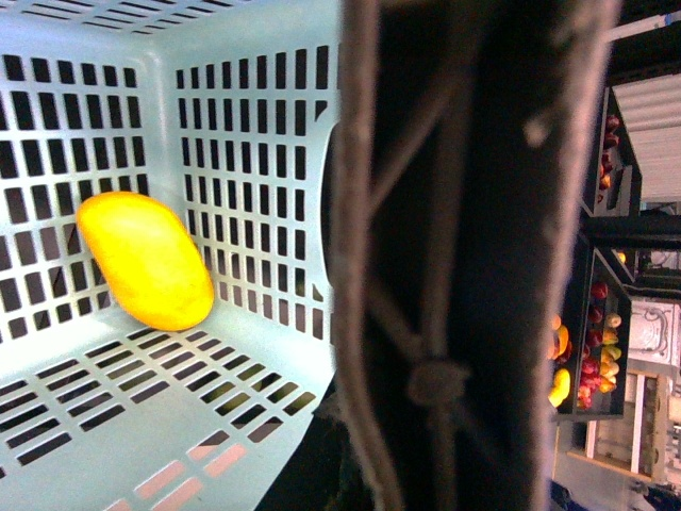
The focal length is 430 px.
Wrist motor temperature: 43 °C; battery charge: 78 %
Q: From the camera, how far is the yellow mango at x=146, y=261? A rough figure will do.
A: Around 10 inches.
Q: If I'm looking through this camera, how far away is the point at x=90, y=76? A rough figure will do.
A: I'd say 10 inches.
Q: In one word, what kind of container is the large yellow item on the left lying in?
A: Basket
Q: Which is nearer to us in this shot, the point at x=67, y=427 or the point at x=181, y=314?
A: It looks like the point at x=67, y=427 is nearer.
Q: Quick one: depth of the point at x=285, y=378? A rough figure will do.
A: The camera is 11 inches from the point at x=285, y=378.
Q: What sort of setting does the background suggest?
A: It looks like a fruit display, as in a shop.
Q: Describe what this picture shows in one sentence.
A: A yellow, mango-like fruit lies in a pale plastic basket with slotted sides, with a blurry dark gripper part in front and dark crates of colourful fruit off to the right.
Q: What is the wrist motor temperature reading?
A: 43 °C
